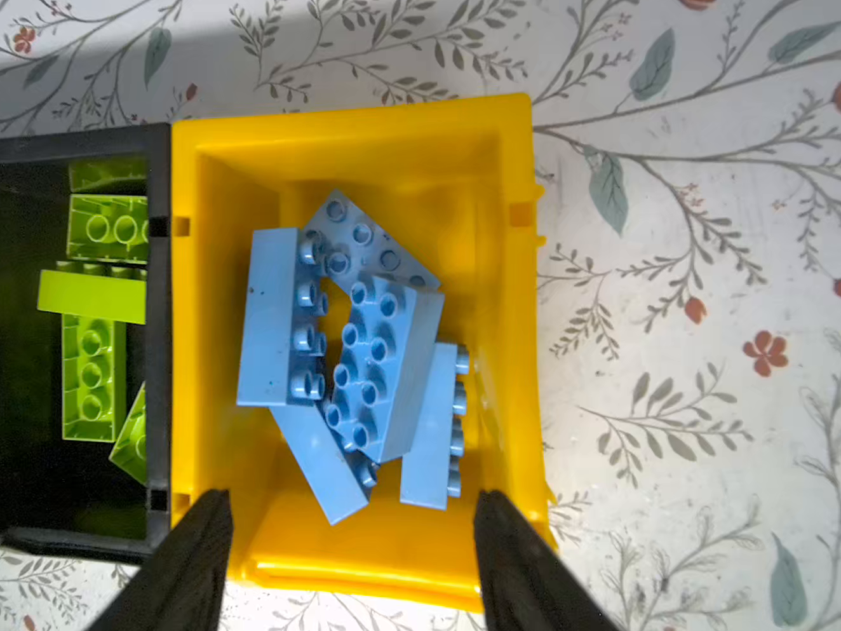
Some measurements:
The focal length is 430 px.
The gap between the jaw tips and the yellow bin at x=346, y=119 is about eleven centimetres.
